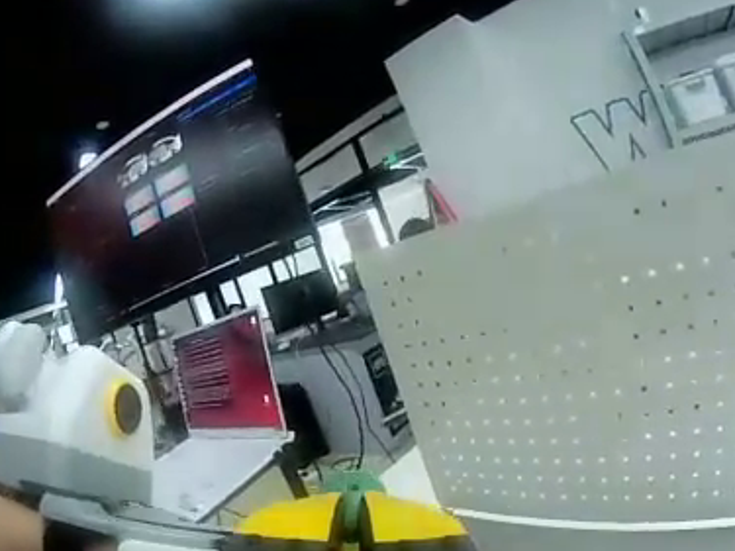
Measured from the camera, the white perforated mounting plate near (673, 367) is 0.282 meters away.
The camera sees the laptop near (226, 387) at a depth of 0.789 meters.
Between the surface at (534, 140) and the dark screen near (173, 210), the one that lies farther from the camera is the surface at (534, 140).
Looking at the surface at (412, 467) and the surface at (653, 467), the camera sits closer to the surface at (653, 467).
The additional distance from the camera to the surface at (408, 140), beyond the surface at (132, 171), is 3.178 meters.
